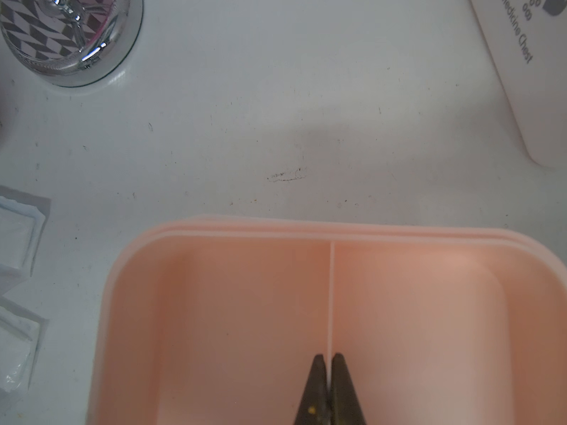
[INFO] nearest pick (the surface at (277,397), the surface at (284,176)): the surface at (277,397)
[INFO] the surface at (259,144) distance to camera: 0.241 m
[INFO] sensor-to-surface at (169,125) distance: 0.268 m
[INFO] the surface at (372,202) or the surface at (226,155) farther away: the surface at (226,155)
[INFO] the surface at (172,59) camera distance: 0.279 m
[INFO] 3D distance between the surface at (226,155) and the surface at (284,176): 0.063 m
